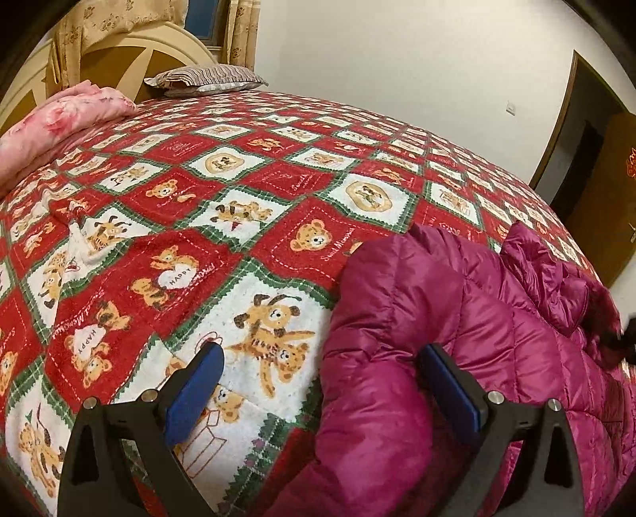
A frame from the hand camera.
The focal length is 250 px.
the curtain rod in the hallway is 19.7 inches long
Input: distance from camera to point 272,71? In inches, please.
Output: 55.9 inches.
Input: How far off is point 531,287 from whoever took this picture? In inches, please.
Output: 6.0 inches.
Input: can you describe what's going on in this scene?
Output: it's a bedroom with a large bed covered in a red, white and green patchwork-style spread printed with cartoon bears. a puffy magenta garment sits at the front right near the dark gripper fingers, and there's a striped pillow and some pink fabric towards the head of the bed. behind it are a plain white wall, patterned curtains and an open doorway on the right.
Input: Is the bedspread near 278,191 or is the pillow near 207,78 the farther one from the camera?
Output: The pillow.
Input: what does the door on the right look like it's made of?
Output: brown wood
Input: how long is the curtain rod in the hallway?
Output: the curtain rod in the hallway is 19.7 inches long.
